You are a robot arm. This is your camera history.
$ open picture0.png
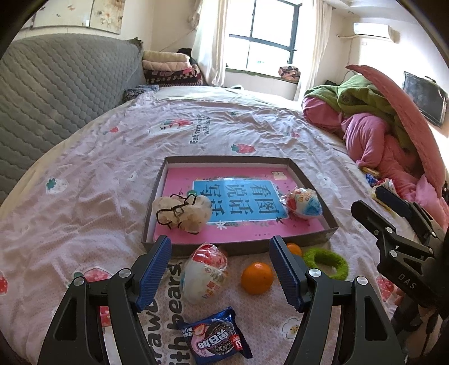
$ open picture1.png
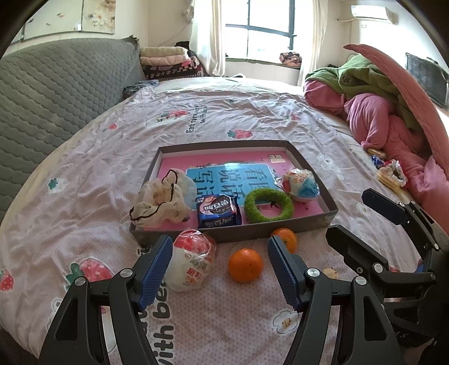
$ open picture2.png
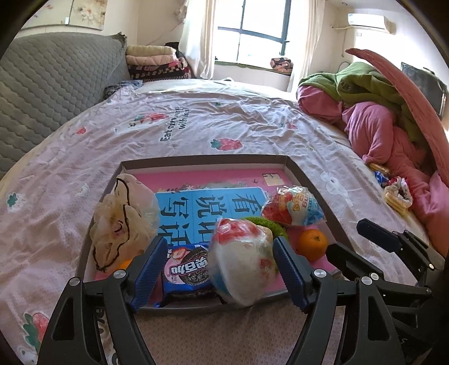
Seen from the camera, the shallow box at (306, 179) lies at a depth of 10.1 in.
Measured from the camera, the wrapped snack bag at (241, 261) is 4.2 in away.
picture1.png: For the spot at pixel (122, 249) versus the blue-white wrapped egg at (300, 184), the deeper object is the blue-white wrapped egg at (300, 184).
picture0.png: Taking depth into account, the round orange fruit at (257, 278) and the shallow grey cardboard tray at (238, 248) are 2.0 in apart.
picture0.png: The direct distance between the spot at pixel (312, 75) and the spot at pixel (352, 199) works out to 112.0 in.
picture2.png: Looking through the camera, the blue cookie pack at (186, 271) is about 5.4 in away.
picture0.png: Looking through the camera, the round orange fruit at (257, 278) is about 7.1 in away.
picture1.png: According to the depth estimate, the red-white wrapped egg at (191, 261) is 6.3 in from the camera.
